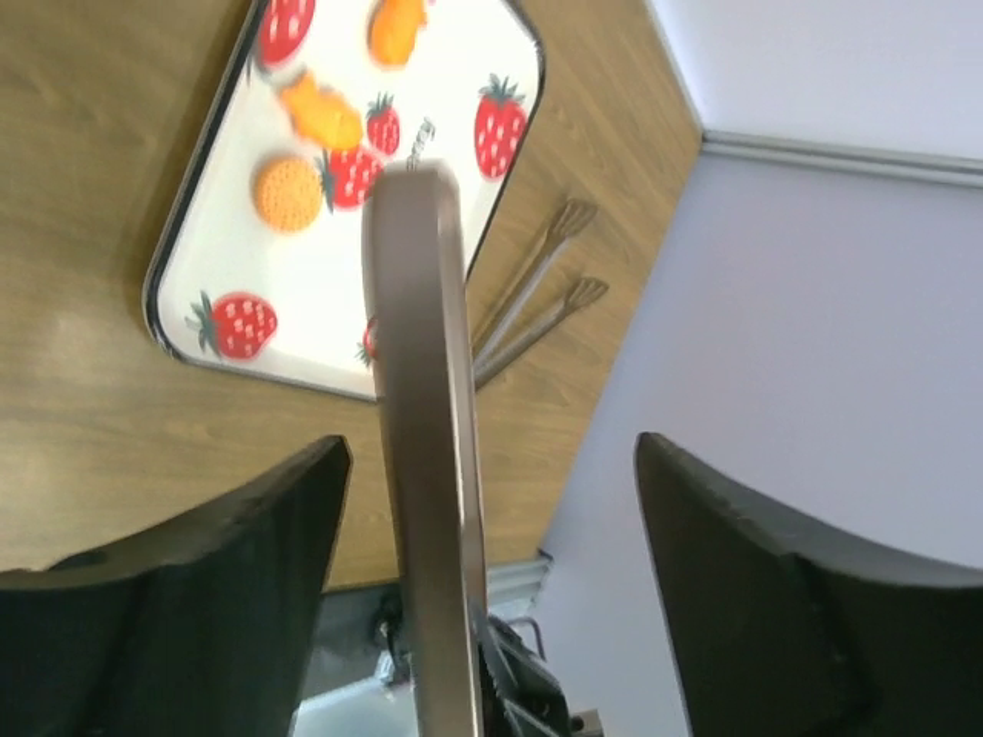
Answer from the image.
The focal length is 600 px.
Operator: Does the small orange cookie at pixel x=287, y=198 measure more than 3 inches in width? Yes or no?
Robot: No
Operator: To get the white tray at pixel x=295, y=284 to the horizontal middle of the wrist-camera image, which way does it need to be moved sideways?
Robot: right
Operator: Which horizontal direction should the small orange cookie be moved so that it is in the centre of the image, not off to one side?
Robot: right
